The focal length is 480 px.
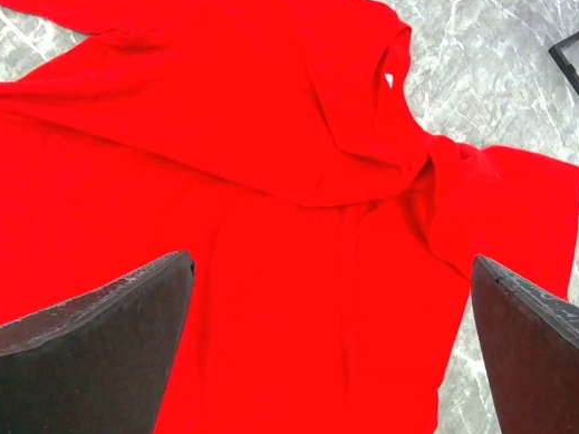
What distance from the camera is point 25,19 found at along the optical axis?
397 millimetres

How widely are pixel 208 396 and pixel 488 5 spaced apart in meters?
0.506

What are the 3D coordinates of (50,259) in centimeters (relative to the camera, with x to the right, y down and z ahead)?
(-16.2, 2.9, 35.2)

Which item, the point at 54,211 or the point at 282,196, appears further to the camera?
the point at 282,196

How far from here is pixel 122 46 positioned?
0.404 metres

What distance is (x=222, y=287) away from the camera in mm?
373

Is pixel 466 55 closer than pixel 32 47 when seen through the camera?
No

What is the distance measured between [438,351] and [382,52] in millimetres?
281

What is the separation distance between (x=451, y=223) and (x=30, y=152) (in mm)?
323

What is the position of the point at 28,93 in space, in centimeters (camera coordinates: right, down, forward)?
(-18.5, -8.9, 36.7)

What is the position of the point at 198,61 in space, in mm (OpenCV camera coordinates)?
(-75, -130, 414)

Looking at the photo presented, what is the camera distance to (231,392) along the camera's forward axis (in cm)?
35.5

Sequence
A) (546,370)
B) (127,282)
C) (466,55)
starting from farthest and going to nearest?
1. (466,55)
2. (127,282)
3. (546,370)

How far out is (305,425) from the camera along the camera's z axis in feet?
1.177

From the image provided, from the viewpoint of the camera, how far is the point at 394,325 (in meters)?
0.394

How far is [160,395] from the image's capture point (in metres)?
0.132

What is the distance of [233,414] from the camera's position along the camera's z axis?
0.351 metres

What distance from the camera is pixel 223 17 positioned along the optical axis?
42.7cm

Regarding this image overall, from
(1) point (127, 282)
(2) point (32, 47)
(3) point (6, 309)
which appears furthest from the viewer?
(2) point (32, 47)

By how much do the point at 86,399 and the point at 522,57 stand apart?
57.0 centimetres

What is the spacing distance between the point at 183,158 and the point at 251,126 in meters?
0.063

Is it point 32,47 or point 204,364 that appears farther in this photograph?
point 32,47

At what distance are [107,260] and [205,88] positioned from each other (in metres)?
0.157
